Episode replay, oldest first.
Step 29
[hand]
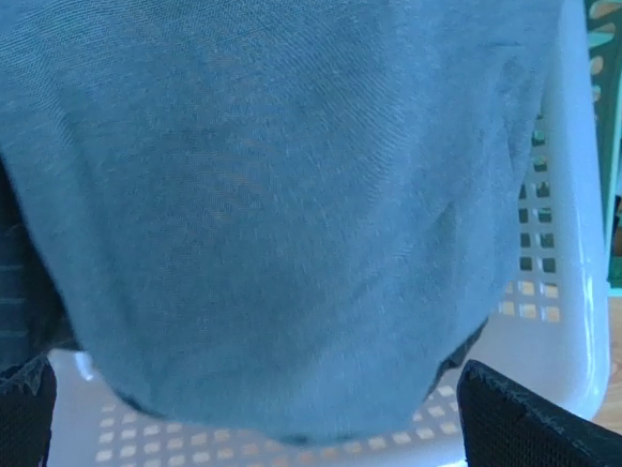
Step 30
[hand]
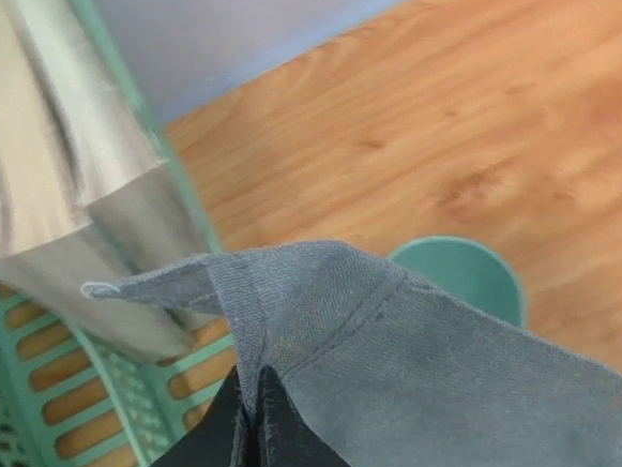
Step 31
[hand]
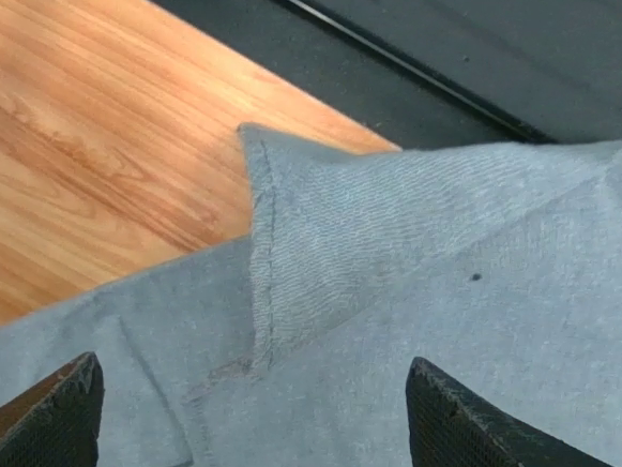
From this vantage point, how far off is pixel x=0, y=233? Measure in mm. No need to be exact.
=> I'd say 256 millimetres.
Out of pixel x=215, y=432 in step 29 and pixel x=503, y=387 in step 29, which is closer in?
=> Pixel x=503, y=387 in step 29 is nearer.
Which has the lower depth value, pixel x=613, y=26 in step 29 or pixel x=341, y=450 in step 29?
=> I'd say pixel x=341, y=450 in step 29.
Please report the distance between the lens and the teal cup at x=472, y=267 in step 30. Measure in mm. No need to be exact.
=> About 398 millimetres.
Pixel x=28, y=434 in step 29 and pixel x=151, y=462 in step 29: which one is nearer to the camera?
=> Pixel x=28, y=434 in step 29 is nearer.
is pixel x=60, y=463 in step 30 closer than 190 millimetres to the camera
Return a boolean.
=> false
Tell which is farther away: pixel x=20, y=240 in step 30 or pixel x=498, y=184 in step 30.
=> The more distant is pixel x=498, y=184 in step 30.
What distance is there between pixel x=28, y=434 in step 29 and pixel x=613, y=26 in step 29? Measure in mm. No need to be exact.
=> Looks like 299 millimetres.
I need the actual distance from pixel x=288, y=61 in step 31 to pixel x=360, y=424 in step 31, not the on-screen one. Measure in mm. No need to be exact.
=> Looks like 129 millimetres.
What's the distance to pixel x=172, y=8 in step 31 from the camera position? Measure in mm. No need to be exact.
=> Its depth is about 238 millimetres.
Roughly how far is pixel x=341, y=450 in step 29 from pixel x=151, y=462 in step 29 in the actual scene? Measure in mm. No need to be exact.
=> Approximately 78 millimetres.
